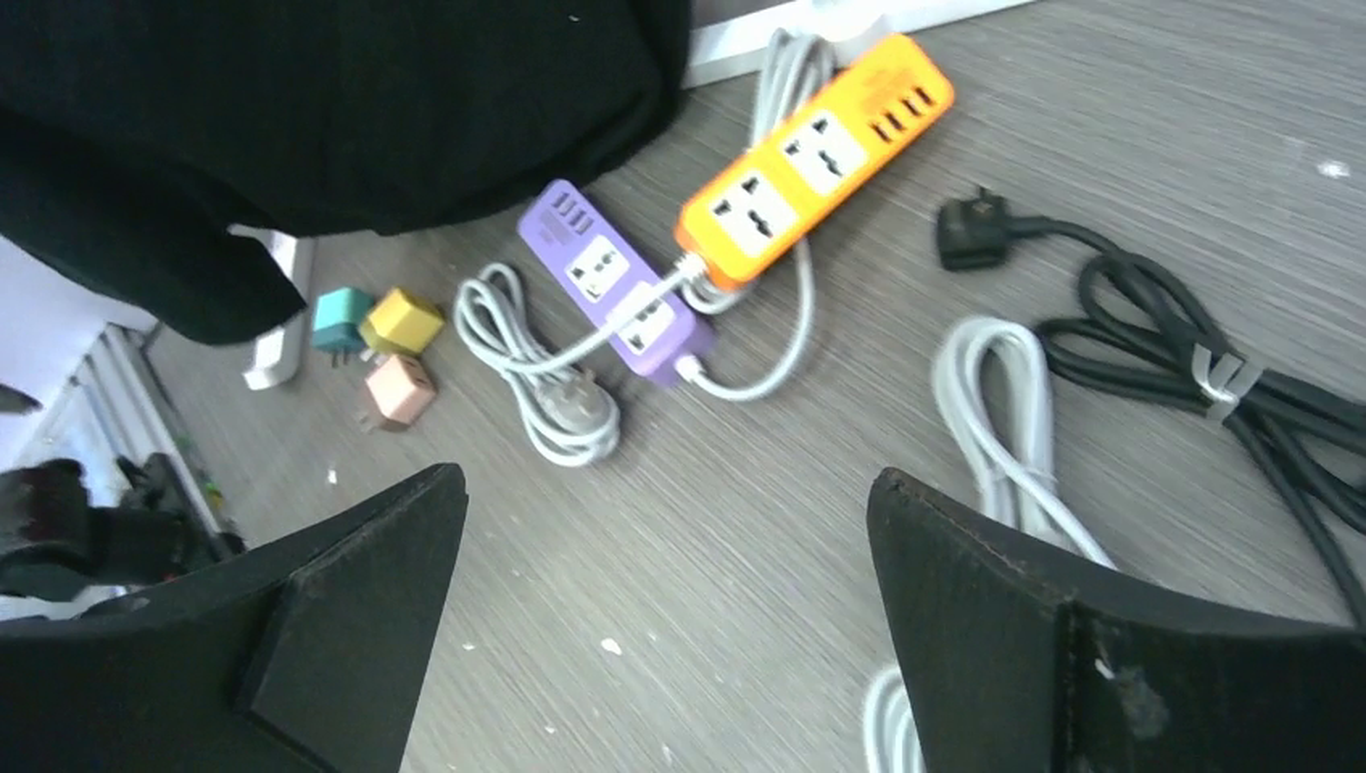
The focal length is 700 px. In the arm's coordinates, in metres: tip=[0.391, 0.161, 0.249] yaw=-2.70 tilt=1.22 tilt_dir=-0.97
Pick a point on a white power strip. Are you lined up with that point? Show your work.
White power strip: at (727, 36)
Where the gripper would land if it went straight down: (850, 561)
Error right in the picture ≈ -0.044 m
Error up in the picture ≈ 0.326 m
Picture right, in the arm's axes = (cos(yaw), sin(yaw)) = (cos(-2.70), sin(-2.70)) = (-0.904, -0.427)
Picture up, in the arm's axes = (-sin(yaw), cos(yaw)) = (0.427, -0.904)
Move = error right * picture right + error up * picture up = -0.044 * (-0.904, -0.427) + 0.326 * (0.427, -0.904) = (0.179, -0.276) m
Target = tip + move = (0.391, 0.161) + (0.179, -0.276) = (0.570, -0.115) m
Distance to move = sqrt(0.179^2 + (-0.276)^2) = 0.329 m
Lined up (within 0.02 m)? 0.329 >= 0.02, so no
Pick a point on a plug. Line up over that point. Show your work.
Plug: at (975, 237)
Where the gripper would land if it went straight down: (850, 561)
Error right in the picture ≈ 0.079 m
Error up in the picture ≈ 0.152 m
Picture right, in the arm's axes = (cos(yaw), sin(yaw)) = (cos(-2.70), sin(-2.70)) = (-0.904, -0.427)
Picture up, in the arm's axes = (-sin(yaw), cos(yaw)) = (0.427, -0.904)
Move = error right * picture right + error up * picture up = 0.079 * (-0.904, -0.427) + 0.152 * (0.427, -0.904) = (-0.007, -0.171) m
Target = tip + move = (0.391, 0.161) + (-0.007, -0.171) = (0.384, -0.010) m
Distance to move = sqrt((-0.007)^2 + (-0.171)^2) = 0.171 m
Lined up before moving (within 0.02 m)? 0.171 >= 0.02, so no
